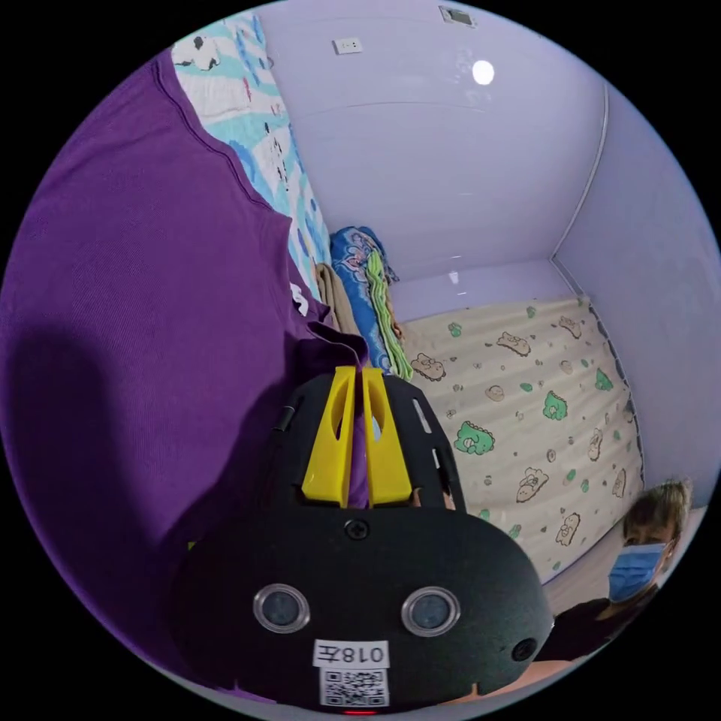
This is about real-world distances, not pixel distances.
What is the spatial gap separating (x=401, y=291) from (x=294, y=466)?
1.55 m

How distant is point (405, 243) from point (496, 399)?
3.589 feet

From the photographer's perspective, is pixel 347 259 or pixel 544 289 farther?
pixel 544 289

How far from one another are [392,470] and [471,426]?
115.2 centimetres

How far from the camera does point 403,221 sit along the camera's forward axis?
3.439 ft

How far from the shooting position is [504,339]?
119.0 cm

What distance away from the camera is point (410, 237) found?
116.3cm

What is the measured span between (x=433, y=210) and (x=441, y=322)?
70.0 cm

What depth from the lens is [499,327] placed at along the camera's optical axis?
1228 millimetres

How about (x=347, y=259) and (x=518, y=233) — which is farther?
(x=518, y=233)

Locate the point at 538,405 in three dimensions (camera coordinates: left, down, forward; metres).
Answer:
(-1.062, 0.237, 1.004)

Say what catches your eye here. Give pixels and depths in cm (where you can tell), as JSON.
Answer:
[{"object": "cartoon-print curtain", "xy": [526, 420], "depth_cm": 99.5}, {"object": "shirt", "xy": [143, 301]}, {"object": "masked person", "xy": [639, 541]}]

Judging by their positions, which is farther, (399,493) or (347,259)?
(347,259)

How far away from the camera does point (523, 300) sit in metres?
1.29

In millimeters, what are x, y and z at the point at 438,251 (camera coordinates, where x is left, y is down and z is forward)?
(-529, -805, 1302)

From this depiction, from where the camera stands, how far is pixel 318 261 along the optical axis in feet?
1.87

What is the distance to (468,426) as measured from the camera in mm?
1030

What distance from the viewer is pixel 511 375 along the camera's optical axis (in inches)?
42.83
